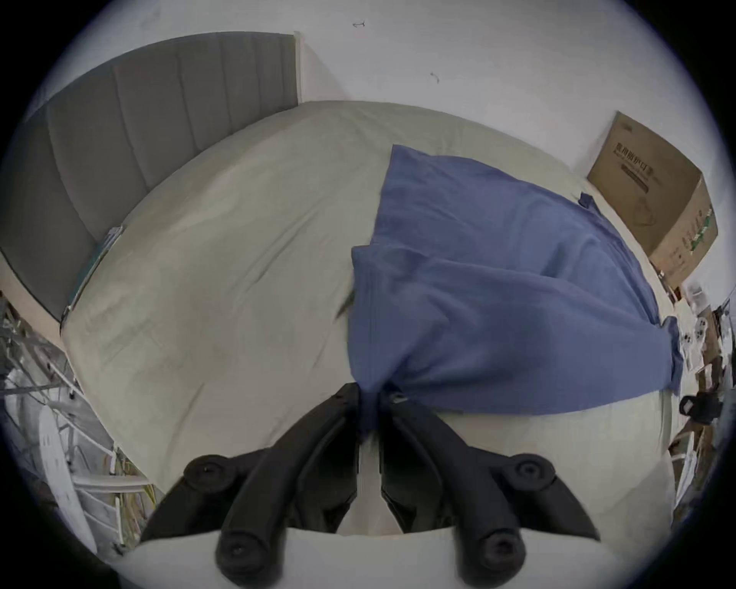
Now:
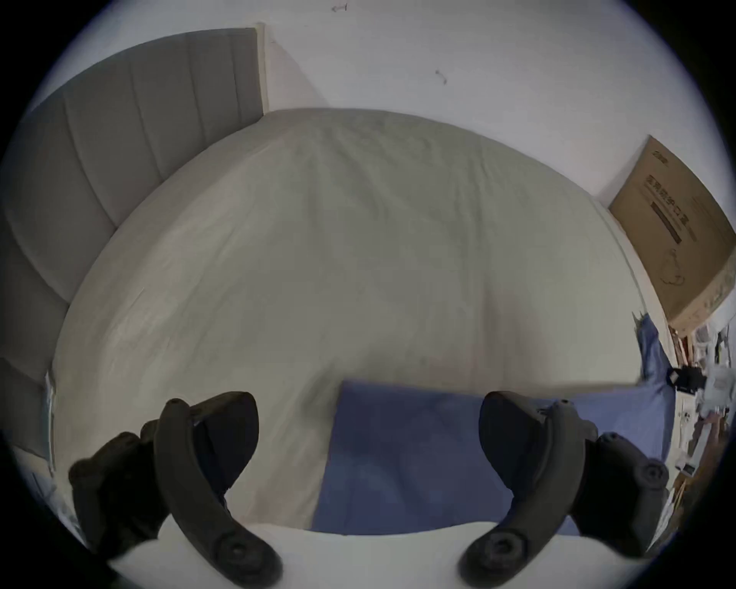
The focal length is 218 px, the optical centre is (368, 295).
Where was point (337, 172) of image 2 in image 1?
[368, 125]
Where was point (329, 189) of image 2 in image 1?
[366, 129]
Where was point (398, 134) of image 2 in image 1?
[403, 114]
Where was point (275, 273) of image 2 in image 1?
[347, 145]
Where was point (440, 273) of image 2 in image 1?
[427, 151]
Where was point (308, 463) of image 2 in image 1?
[372, 179]
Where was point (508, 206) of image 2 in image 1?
[473, 144]
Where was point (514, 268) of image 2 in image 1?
[470, 158]
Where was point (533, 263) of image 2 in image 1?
[485, 160]
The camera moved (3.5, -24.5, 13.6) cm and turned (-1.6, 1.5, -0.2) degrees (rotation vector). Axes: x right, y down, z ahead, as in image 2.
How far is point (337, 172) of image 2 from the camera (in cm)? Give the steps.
Same point in image 1: (368, 125)
Lens distortion: too large to triangulate
Depth: about 26.5 cm
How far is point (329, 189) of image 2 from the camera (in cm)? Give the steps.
Same point in image 1: (366, 129)
Lens distortion: too large to triangulate
Depth: about 23.9 cm
